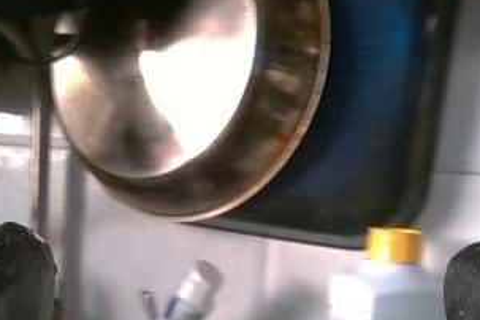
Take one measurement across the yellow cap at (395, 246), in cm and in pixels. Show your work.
Real size ≈ 3.9 cm
Opposite edges: (368, 246), (422, 246)
Apparent size = 422 - 368 = 54 px
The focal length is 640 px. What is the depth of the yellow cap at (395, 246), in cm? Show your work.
Distance from the camera = focal length * real size / apparent size = 640 * 3.9 / 54 = 46.2 cm
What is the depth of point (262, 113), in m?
0.48
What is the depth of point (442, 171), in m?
0.53
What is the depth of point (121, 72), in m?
0.53
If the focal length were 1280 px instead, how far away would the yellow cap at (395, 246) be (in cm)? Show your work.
Distance from the camera = focal length * real size / apparent size = 1280 * 3.9 / 54 = 92.4 cm
